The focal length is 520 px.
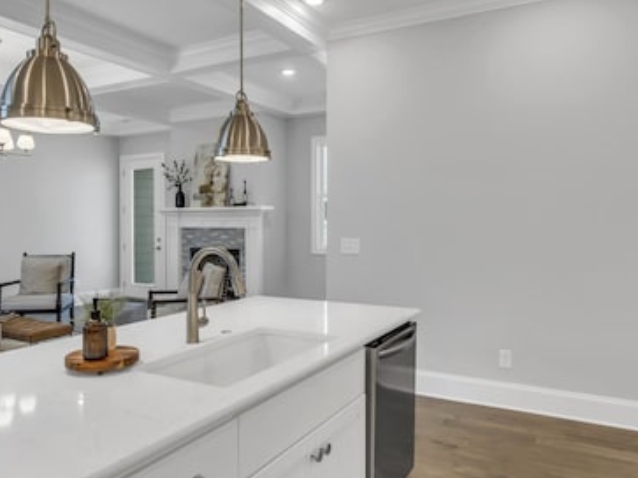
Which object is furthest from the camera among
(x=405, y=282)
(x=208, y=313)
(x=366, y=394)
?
(x=405, y=282)

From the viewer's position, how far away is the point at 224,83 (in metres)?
5.66

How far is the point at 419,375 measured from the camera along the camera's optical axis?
3894 mm

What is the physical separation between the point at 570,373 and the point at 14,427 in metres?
3.25

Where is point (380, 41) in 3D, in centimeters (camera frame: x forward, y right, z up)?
(392, 47, 150)

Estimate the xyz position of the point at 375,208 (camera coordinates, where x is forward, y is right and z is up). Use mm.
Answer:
(3984, 426, 238)

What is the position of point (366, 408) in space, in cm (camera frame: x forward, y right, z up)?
(214, 19, -68)

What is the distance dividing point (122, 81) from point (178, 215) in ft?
7.15

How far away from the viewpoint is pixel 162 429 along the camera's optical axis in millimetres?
1148

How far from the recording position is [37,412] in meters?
1.25

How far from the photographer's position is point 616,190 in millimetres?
3249

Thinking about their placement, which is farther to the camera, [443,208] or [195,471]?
[443,208]

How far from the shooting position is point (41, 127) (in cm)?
161

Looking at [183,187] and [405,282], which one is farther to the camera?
[183,187]

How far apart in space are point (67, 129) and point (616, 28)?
10.5 ft

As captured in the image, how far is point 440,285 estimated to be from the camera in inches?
149

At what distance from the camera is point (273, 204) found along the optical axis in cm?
664

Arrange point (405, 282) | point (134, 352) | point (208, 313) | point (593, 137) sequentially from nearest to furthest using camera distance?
point (134, 352)
point (208, 313)
point (593, 137)
point (405, 282)

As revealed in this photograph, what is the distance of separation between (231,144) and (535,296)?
2.33 metres

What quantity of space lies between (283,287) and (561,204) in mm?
4069

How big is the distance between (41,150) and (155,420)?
7.26 m

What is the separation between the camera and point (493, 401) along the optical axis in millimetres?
3639

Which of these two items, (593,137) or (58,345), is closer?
(58,345)
